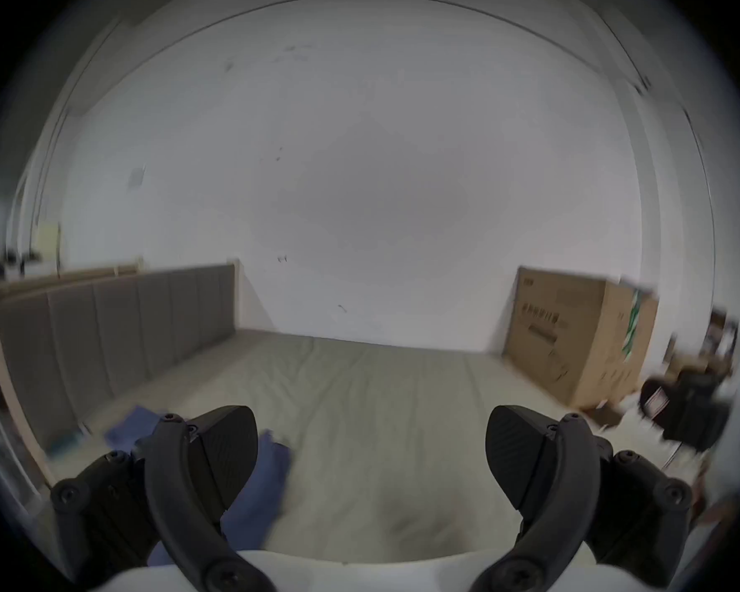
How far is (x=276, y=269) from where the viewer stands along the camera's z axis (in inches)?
45.31

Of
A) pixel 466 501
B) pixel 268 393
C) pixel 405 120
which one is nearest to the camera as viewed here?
pixel 466 501

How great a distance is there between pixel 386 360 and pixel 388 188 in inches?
31.94

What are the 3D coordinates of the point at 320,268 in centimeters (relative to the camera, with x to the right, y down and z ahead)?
(-24.4, -13.9, 115.1)

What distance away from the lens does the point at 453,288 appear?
115.8 cm

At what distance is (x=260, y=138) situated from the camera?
1034 mm

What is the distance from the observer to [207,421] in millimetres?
61

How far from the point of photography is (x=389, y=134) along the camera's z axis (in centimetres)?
103.6

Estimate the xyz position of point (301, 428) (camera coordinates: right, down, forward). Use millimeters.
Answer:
(-167, 323, 504)

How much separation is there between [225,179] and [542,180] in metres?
1.80

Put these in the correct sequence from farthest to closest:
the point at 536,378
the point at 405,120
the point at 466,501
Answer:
the point at 405,120
the point at 536,378
the point at 466,501

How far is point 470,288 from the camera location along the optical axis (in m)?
1.16

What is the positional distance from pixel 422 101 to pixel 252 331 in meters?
1.55

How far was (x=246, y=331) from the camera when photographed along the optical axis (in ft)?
3.72

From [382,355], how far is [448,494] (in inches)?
27.79

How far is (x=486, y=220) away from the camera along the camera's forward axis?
1.10 m

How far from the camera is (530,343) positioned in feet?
3.17

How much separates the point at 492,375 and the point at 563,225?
100.5 centimetres

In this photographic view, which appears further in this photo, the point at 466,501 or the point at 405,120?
the point at 405,120

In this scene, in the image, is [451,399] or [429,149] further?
[429,149]

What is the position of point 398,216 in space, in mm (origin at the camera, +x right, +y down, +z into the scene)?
(140, -386, 1109)

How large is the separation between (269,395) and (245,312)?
71.0cm

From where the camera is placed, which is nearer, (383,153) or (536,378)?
(536,378)
